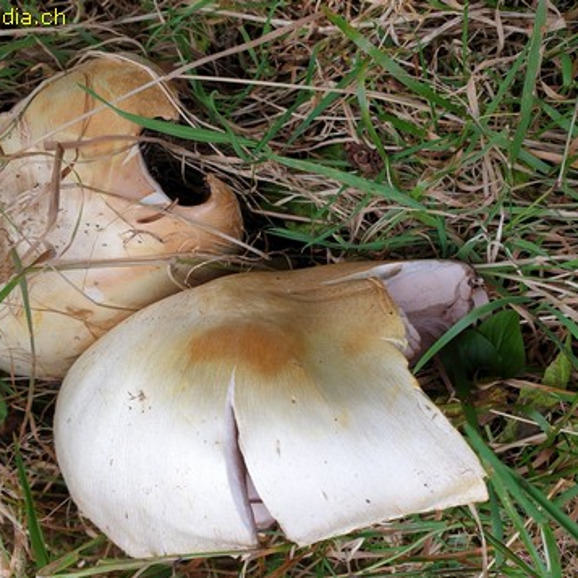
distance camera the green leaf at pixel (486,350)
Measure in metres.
Roughly 0.403m from the viewpoint.
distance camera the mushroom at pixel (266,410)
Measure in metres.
Roughly 0.345m from the viewpoint.
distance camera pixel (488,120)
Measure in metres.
Roughly 0.392m from the viewpoint.
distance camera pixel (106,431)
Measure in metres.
Roughly 0.367m from the viewpoint.
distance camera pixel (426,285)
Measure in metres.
Roughly 0.397m from the viewpoint.
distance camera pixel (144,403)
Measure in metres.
Roughly 0.359m from the viewpoint.
